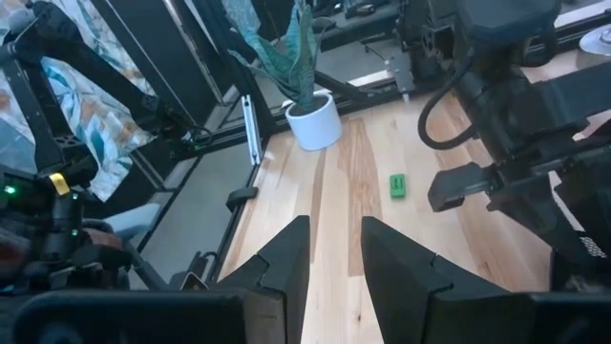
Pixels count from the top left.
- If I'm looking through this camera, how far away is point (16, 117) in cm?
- 165.9 cm
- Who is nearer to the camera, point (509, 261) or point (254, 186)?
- point (509, 261)
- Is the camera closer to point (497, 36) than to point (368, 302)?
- yes
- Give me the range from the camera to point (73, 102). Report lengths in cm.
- 198.0 cm
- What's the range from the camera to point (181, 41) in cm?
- 331.1 cm
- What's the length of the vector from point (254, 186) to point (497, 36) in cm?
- 43.5 cm
